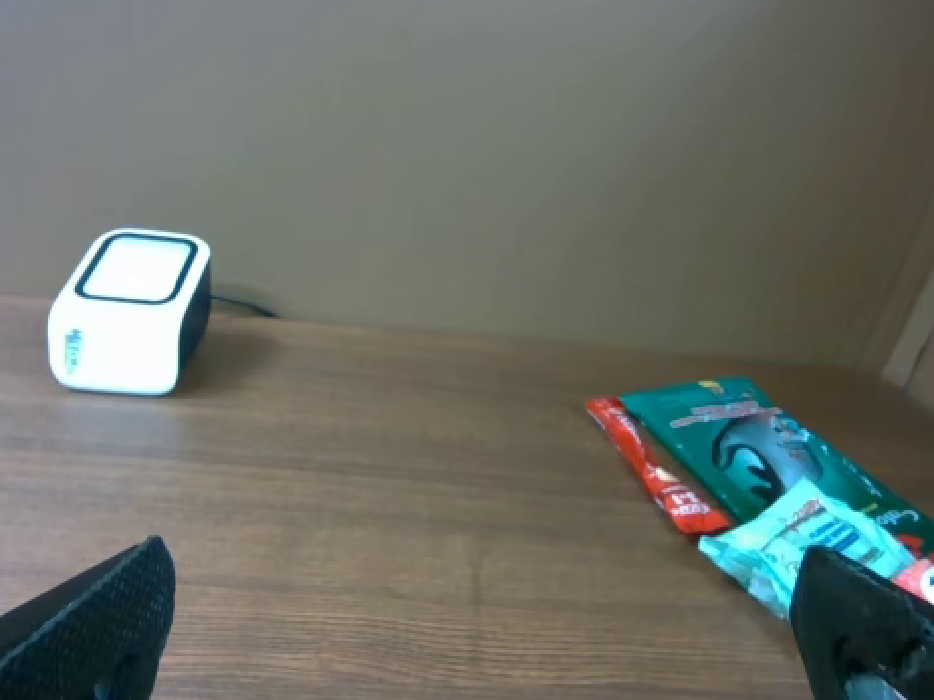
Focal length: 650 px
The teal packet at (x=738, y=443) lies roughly 44.9 centimeters from the fingertips.
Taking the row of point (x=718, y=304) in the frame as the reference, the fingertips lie below it.
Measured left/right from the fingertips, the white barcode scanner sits 25.3 centimeters left.
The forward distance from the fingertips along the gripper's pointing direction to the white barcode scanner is 34.7 centimeters.
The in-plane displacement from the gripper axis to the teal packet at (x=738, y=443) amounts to 19.5 centimeters right and 20.6 centimeters down.
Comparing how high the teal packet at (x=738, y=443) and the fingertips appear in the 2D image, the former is higher.
